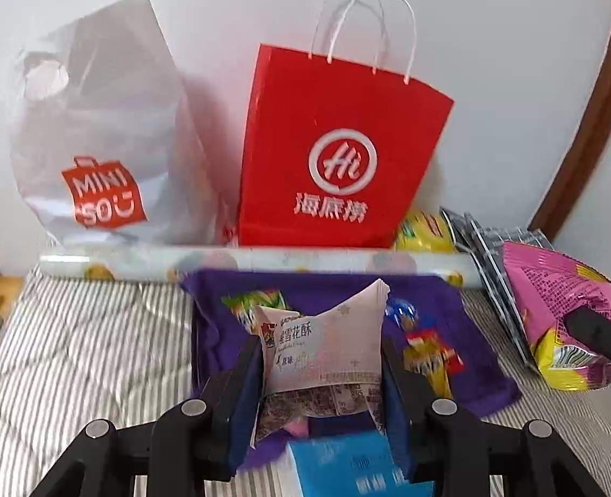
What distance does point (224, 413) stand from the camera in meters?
0.071

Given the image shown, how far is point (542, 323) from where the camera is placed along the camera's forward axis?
0.149 meters

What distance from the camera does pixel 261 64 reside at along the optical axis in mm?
329

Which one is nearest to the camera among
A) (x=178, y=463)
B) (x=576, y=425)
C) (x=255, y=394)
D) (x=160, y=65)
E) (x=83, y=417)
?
(x=178, y=463)

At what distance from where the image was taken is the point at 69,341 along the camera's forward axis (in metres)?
0.274

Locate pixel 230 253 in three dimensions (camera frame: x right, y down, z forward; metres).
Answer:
(-0.087, 0.005, 0.379)

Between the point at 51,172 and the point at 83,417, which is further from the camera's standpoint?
the point at 51,172

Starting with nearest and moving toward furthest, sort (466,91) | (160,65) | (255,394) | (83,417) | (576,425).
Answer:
(255,394)
(83,417)
(160,65)
(576,425)
(466,91)

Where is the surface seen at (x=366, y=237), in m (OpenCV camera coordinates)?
(0.086, -0.016, 0.462)

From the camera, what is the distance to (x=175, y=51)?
0.349 metres

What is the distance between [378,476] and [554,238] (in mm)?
736

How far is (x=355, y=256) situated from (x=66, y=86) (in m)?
0.382

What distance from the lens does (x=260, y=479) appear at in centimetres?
22.0

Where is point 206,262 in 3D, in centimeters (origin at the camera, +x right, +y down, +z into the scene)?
(-11.1, 1.5, 36.2)

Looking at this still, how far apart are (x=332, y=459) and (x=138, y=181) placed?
12.38 inches

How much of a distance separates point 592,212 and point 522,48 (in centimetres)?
39.4

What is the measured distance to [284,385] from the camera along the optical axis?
0.097 m

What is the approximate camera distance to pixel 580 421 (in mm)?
299

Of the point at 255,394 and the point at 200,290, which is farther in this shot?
the point at 200,290

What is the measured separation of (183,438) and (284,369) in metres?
0.045

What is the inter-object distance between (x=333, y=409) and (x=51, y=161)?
1.177 ft

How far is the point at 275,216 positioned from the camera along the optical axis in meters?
0.425

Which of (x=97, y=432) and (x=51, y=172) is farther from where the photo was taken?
(x=51, y=172)
